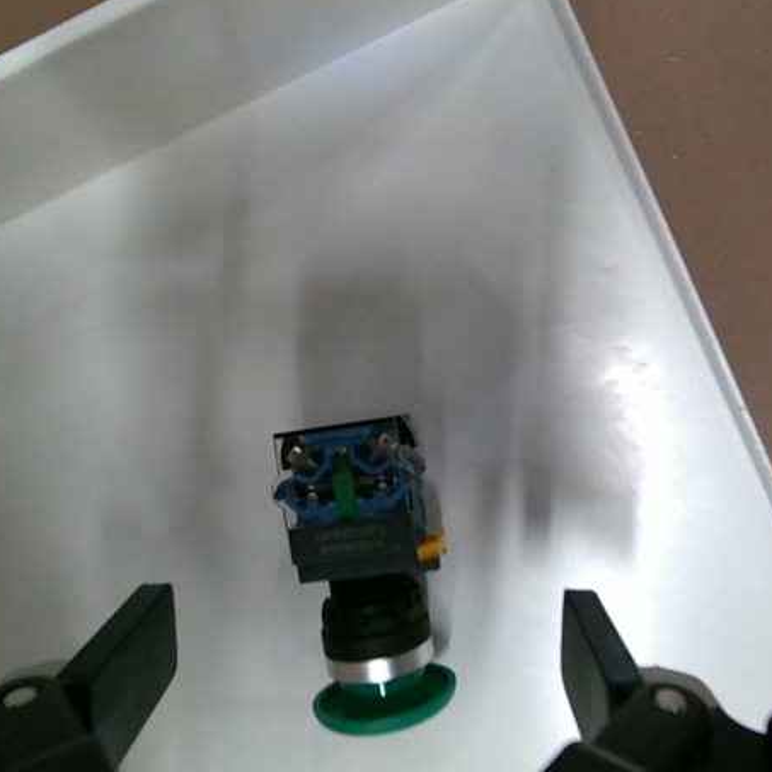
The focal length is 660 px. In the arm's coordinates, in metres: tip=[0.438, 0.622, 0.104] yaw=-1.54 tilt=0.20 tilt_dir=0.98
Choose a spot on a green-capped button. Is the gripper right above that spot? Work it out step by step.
Green-capped button: pixel (355, 525)
Going straight down, the gripper lands at: (377, 601)
Error right in the picture ≈ -0.005 m
Error up in the picture ≈ 0.020 m
Picture right, in the arm's axes = (cos(yaw), sin(yaw)) = (cos(-1.54), sin(-1.54)) = (0.031, -1.000)
Picture up, in the arm's axes = (-sin(yaw), cos(yaw)) = (1.000, 0.031)
Move = error right × picture right + error up × picture up = -0.005 × (0.031, -1.000) + 0.020 × (1.000, 0.031) = (0.020, 0.006) m
Target = tip + move = (0.438, 0.622) + (0.020, 0.006) = (0.458, 0.628) m
Length of the move = √(0.020² + 0.006²) = 0.021 m
Lined up (within 0.02 m)? 0.021 ≥ 0.02, so no
